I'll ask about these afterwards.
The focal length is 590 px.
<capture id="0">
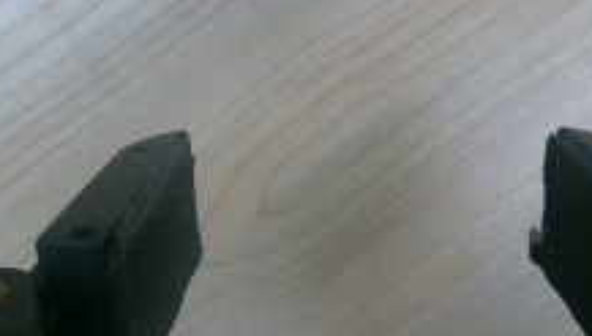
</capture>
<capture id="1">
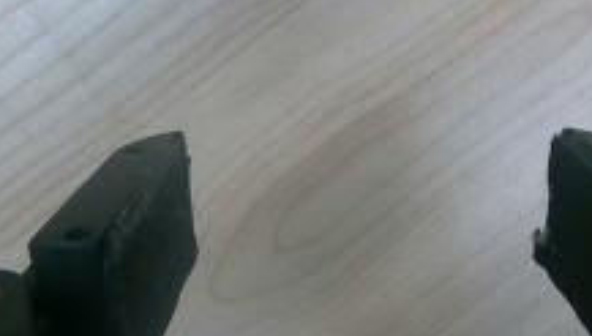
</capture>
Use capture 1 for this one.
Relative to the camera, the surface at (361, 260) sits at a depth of 159 mm.
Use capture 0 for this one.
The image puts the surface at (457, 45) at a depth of 148 mm.
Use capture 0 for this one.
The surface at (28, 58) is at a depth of 155 mm.
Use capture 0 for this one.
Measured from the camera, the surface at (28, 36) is 155 mm away.
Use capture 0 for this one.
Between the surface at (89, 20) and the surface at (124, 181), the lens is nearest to the surface at (124, 181).
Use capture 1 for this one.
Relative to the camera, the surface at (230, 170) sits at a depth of 159 mm.
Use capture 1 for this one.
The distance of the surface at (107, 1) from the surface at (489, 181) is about 111 mm.
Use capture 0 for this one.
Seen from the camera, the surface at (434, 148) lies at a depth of 150 mm.
